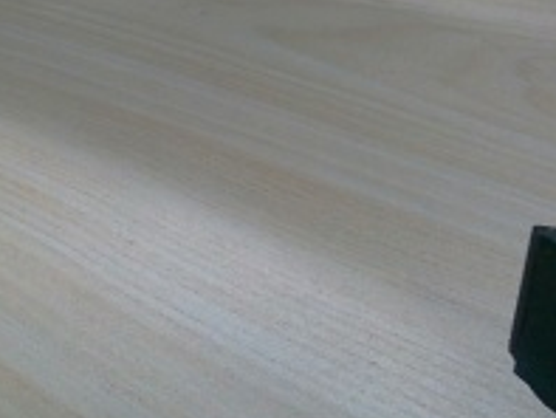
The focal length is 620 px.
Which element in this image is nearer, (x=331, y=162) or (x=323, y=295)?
(x=323, y=295)

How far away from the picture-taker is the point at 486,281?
14.4cm

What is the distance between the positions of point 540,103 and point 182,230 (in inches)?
4.13

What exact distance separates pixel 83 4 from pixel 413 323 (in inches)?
6.67

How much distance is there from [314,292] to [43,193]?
78mm

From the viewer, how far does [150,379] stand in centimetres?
12.6

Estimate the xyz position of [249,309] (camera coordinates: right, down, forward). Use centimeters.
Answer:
(-0.7, 2.2, 13.8)

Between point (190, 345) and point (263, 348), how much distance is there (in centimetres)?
1.6

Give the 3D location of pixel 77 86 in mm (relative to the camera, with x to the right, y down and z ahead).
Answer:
(-65, -40, 191)

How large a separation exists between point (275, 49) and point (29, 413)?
0.440 feet

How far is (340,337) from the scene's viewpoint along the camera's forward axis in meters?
0.134

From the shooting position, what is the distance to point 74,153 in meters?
0.171

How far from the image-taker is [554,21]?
207 millimetres

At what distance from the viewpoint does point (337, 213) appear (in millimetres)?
156

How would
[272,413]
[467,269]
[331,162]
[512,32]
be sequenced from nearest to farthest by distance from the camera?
1. [272,413]
2. [467,269]
3. [331,162]
4. [512,32]

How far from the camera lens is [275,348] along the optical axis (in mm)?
132

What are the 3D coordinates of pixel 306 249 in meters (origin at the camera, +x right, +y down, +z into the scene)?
(0.006, 0.010, 0.149)

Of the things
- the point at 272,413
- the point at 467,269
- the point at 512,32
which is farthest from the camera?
the point at 512,32

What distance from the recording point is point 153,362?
0.423 feet

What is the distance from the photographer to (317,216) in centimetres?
15.6

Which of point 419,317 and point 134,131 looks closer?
point 419,317

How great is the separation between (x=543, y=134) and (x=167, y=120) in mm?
101
